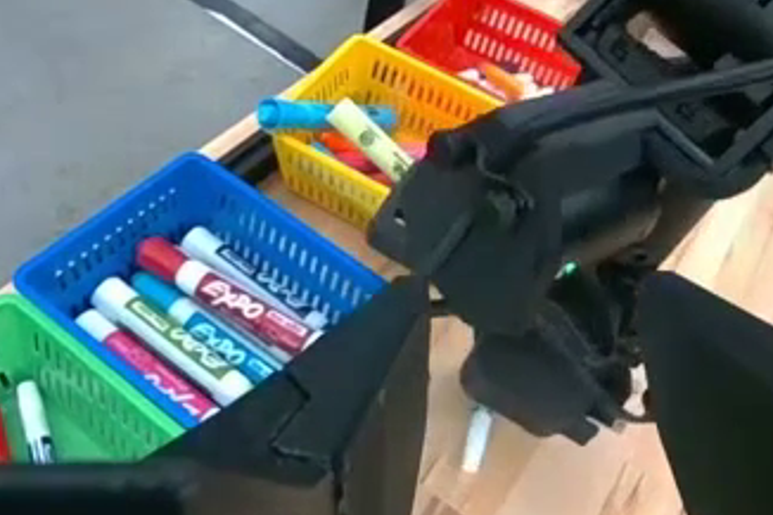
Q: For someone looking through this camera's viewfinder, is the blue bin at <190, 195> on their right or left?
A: left
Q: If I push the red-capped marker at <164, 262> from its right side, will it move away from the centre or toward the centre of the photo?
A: away from the centre
